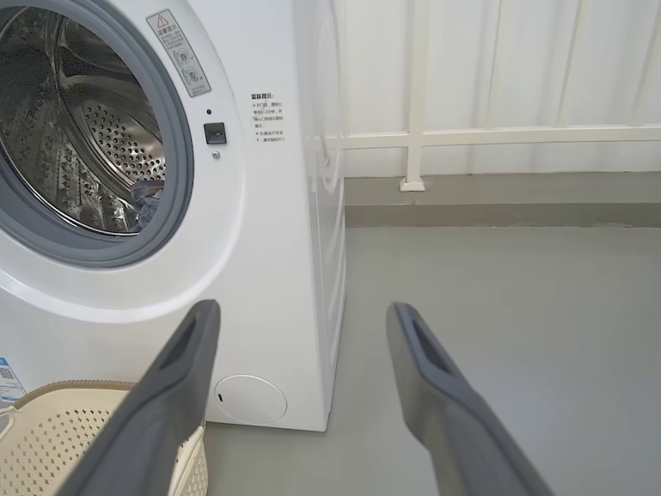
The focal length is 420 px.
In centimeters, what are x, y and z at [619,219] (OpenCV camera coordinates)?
(71.3, -7.0, 109.4)

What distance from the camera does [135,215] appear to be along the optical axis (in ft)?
2.231

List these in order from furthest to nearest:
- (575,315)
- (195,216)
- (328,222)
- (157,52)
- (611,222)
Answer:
(611,222)
(575,315)
(328,222)
(195,216)
(157,52)

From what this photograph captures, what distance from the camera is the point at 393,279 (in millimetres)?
944

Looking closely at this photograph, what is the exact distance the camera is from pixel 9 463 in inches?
18.91

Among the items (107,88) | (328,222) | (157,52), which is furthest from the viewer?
(107,88)

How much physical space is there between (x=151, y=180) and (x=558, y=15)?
3.269 ft

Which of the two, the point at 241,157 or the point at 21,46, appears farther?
the point at 21,46

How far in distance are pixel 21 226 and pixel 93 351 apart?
0.627ft

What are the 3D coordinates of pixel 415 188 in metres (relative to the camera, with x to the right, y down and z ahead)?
(0.232, -0.161, 1.177)

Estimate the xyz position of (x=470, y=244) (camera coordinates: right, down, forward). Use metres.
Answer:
(0.343, -0.008, 1.071)

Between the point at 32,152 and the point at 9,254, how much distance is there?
8.09 inches

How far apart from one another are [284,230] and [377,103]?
78.3 cm

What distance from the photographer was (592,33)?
103.3cm

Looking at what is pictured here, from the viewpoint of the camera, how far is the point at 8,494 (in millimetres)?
471

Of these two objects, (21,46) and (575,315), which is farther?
(575,315)

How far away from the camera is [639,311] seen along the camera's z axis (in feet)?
2.690

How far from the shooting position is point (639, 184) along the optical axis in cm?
116.3

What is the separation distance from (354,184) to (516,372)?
0.686 m

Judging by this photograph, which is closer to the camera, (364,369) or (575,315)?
(364,369)

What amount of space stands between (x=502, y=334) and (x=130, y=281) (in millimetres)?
628

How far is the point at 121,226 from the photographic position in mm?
668

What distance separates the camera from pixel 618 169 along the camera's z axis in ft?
4.047
